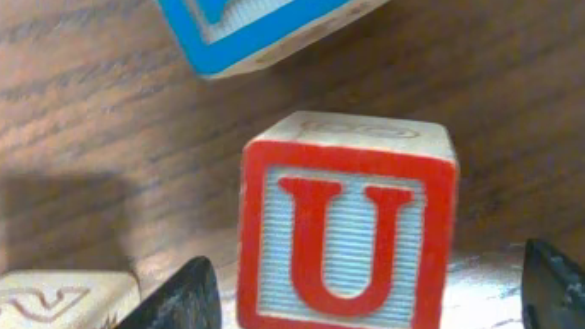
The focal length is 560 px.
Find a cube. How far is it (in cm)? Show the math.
Pixel: (350, 176)
Endpoints: (240, 222), (449, 243)
Size in pixels = sqrt((449 - 240)^2 + (243 - 222)^2) = 210 px
True size ≈ 2.8 cm
Distance = focal length * true size / size in pixels = 560 * 2.8 / 210 = 7.5 cm
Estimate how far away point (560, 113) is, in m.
0.10
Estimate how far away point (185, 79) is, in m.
0.11
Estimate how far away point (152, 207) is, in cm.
11.3
